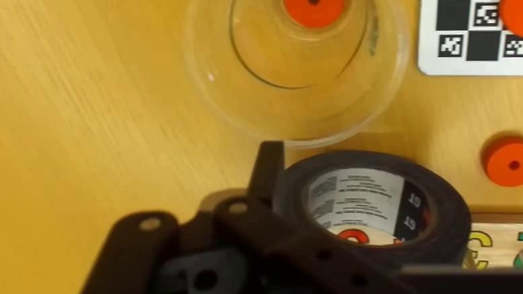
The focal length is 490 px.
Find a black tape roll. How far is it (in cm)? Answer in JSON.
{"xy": [336, 184], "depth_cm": 33.4}
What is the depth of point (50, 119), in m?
0.352
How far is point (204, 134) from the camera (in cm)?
35.2
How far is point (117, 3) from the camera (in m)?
0.316
